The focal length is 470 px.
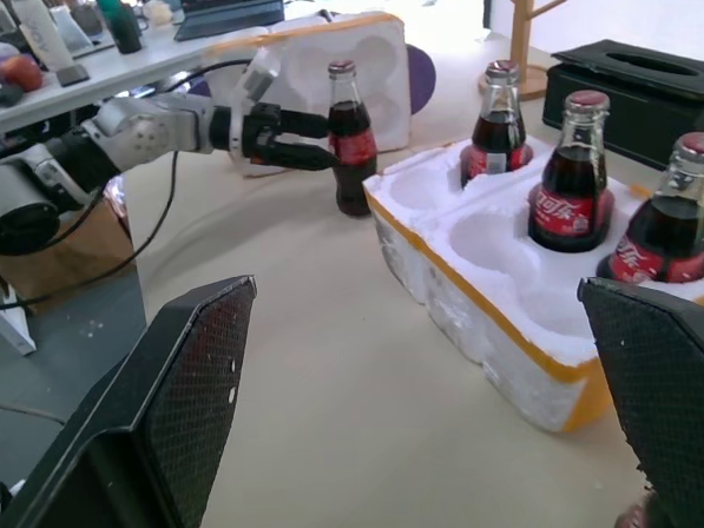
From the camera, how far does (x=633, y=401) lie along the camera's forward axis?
82 mm

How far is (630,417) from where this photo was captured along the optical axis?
8.4 centimetres

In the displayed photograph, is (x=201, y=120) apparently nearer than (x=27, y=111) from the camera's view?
Yes

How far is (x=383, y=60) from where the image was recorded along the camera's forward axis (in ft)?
1.887

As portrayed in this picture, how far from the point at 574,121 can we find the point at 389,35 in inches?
12.53

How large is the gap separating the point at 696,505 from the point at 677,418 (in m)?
0.012

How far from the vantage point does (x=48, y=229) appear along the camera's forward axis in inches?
17.03

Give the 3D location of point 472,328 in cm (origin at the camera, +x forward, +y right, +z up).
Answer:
(33.7, 8.7, -4.7)

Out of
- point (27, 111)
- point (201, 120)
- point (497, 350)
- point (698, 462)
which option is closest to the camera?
point (698, 462)

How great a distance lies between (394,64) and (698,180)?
403 millimetres

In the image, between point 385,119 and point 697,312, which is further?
point 385,119

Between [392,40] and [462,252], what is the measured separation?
334mm

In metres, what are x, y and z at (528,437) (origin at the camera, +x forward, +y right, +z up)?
(0.330, 0.126, -0.124)

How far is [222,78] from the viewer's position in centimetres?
54.1

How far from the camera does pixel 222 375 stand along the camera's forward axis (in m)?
0.082

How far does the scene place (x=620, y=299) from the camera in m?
0.087

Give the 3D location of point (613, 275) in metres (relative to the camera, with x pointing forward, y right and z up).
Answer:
(0.323, 0.184, -0.008)

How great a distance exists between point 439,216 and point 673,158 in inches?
6.40

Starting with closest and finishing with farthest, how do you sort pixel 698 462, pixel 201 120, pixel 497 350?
pixel 698 462
pixel 497 350
pixel 201 120

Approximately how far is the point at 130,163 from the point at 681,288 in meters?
0.483

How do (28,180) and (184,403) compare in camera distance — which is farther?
(28,180)

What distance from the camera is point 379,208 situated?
408 mm

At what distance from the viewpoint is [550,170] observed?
1.133ft
